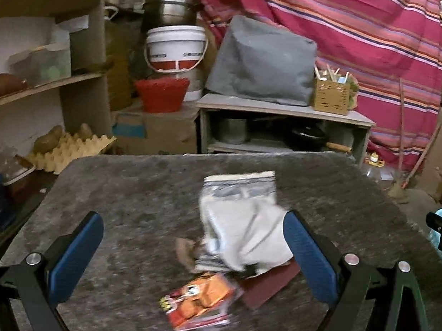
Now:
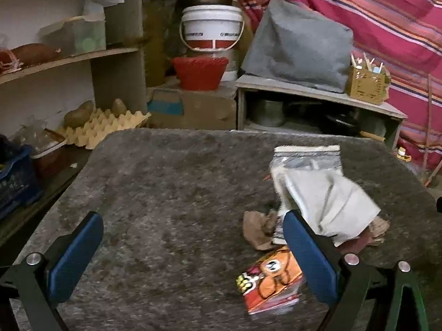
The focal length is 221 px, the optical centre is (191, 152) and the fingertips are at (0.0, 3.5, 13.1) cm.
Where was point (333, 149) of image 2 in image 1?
[267, 175]
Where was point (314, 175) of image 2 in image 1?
[238, 205]
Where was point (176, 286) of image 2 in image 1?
[116, 303]
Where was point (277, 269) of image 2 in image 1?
[196, 293]
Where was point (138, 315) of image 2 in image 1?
[84, 327]
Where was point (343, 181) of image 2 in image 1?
[269, 209]
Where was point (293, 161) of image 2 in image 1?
[223, 190]
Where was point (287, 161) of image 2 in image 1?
[216, 190]
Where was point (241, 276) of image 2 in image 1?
[163, 298]
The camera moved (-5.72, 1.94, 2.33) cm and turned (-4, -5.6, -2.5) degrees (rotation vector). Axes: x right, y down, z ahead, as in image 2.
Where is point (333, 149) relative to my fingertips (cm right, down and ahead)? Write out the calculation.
Match in image 1: (267, 175)
Lens distortion: too large to triangulate
Estimated depth ≈ 23.4 cm
Right of the camera ≈ 17.7 cm
Down from the camera ≈ -0.4 cm
From the fingertips = (right, down, depth) - fingertips = (17.7, -0.4, 23.4) - (0.0, 3.5, 13.1) = (17.7, -3.9, 10.3) cm
Would closing now pinch that exact spot? no
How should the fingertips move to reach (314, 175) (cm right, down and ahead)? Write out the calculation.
Match in image 1: (238, 205)
Lens distortion: too large to triangulate
Estimated depth ≈ 20.1 cm
Right of the camera ≈ 12.6 cm
Down from the camera ≈ 2.4 cm
From the fingertips = (right, down, depth) - fingertips = (12.6, 2.4, 20.1) - (0.0, 3.5, 13.1) = (12.6, -1.1, 7.0) cm
Would closing now pinch that exact spot? no
